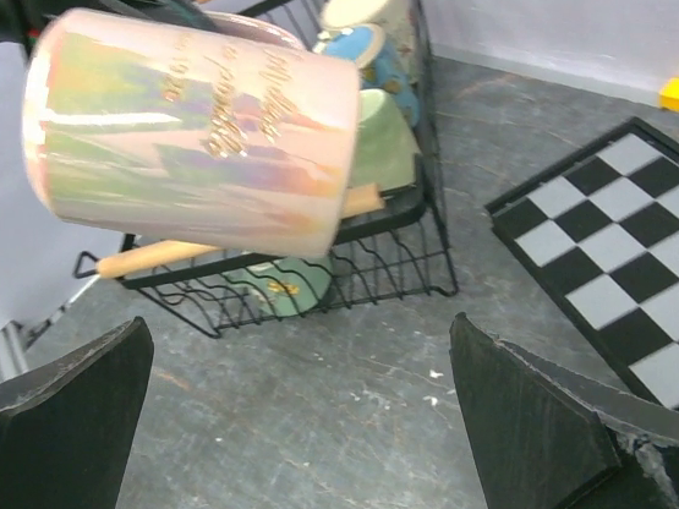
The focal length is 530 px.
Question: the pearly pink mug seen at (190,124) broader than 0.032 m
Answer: yes

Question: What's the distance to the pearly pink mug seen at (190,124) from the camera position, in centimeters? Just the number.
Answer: 18.0

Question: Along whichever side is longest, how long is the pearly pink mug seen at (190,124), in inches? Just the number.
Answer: 4.5

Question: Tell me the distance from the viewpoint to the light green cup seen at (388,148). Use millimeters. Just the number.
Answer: 527

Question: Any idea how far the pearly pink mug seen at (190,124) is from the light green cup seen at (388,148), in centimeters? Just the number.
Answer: 37.5

